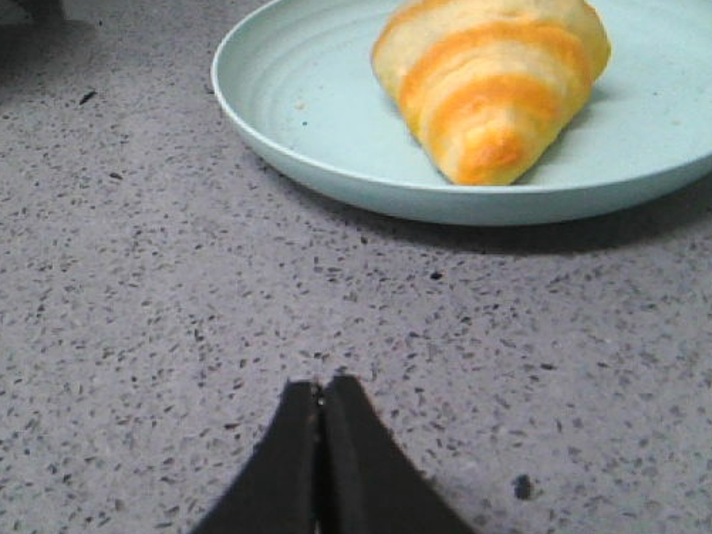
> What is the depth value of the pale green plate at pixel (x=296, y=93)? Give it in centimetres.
The distance from the camera to the pale green plate at pixel (x=296, y=93) is 29.0 centimetres.
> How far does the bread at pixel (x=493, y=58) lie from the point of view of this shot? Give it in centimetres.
Along the camera's viewing axis, the bread at pixel (x=493, y=58) is 22.5 centimetres out.
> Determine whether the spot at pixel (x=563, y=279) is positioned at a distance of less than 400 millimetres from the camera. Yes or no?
yes
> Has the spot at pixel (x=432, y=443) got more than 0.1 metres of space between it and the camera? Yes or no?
yes
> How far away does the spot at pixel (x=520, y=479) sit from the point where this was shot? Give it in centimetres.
Along the camera's viewing axis, the spot at pixel (x=520, y=479) is 15.3 centimetres out.
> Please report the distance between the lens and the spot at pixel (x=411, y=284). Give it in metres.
The distance from the camera to the spot at pixel (x=411, y=284) is 0.201 metres.
